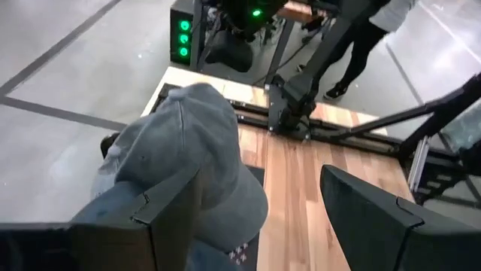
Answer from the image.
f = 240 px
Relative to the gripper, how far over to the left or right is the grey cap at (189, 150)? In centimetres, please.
Left 5.9 centimetres

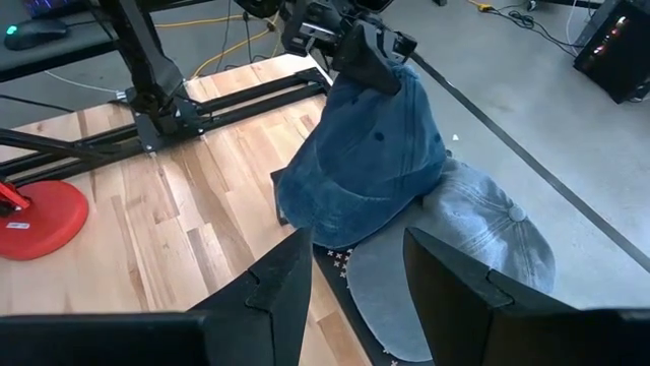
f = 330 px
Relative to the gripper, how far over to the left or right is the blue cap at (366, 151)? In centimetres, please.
Right 2.9 centimetres

